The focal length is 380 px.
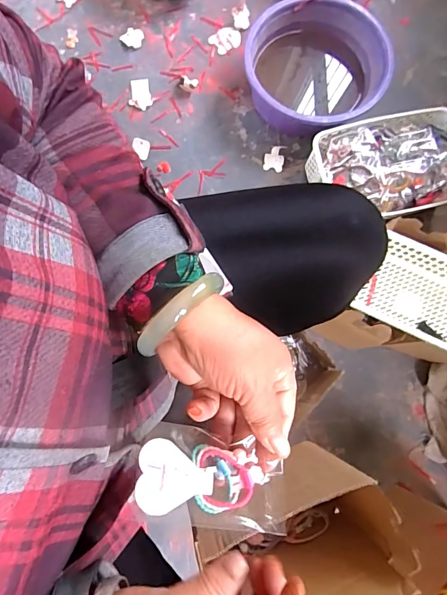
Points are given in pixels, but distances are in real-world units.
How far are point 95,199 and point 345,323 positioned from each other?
1.741 ft

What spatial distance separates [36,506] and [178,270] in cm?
15.3

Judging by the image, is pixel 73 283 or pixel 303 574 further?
pixel 303 574

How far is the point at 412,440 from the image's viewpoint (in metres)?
0.822

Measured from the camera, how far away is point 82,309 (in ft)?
0.667

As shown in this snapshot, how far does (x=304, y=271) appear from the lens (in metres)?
0.425

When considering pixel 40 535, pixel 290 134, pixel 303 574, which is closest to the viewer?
pixel 40 535

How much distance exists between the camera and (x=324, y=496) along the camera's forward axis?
395 mm

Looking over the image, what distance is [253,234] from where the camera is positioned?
1.367ft

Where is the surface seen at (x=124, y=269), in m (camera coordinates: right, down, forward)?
(-0.065, -0.018, 0.235)

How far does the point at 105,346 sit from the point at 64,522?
0.352 feet

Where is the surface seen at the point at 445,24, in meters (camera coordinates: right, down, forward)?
(0.485, -0.623, 0.970)

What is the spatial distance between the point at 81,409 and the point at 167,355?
6.9 centimetres

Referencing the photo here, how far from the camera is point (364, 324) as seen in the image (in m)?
0.660

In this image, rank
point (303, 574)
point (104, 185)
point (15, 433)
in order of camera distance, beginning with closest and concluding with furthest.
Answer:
point (15, 433) < point (104, 185) < point (303, 574)

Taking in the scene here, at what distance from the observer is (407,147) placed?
2.642ft

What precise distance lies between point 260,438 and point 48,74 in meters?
0.280

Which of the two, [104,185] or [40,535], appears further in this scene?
[104,185]

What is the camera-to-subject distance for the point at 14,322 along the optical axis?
16.2 centimetres

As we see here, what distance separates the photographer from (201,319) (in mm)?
237

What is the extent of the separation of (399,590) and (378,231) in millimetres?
347

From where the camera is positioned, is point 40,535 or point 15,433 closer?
point 15,433

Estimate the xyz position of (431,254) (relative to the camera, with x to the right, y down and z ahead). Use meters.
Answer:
(0.295, -0.064, 0.630)
